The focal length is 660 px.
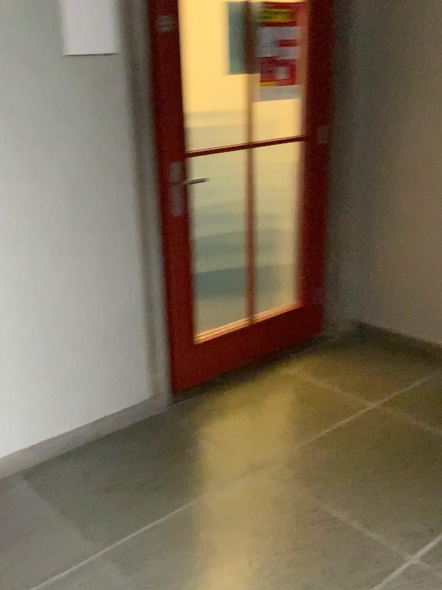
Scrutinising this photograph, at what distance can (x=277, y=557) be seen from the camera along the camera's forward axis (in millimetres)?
2032

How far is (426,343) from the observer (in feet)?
11.5

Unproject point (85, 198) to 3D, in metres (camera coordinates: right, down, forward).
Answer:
(-0.52, -0.37, 2.50)

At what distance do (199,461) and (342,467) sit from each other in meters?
0.55

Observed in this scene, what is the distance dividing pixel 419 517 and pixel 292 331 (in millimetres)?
1501

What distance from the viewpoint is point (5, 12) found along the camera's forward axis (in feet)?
7.07

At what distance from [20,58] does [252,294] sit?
1616 millimetres

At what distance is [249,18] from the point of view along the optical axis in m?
2.94

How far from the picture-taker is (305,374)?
10.8 ft

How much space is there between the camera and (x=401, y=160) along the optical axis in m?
3.40

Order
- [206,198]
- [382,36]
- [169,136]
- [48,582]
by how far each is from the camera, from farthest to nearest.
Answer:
[382,36] → [206,198] → [169,136] → [48,582]

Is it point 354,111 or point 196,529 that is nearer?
point 196,529

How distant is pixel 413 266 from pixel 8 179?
213 cm

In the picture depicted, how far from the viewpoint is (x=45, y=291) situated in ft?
8.13

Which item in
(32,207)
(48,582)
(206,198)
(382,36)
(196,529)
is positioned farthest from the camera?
(382,36)

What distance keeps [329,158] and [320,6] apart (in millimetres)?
725

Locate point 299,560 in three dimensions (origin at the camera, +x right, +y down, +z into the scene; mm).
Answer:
(241, 819, 2016)

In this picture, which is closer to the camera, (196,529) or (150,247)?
(196,529)

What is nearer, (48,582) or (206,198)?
(48,582)

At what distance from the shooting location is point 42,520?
2214mm

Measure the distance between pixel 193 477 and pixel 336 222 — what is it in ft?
5.64

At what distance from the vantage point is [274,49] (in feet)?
10.0

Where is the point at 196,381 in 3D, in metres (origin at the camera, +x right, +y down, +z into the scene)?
(-0.12, 0.42, 3.17)
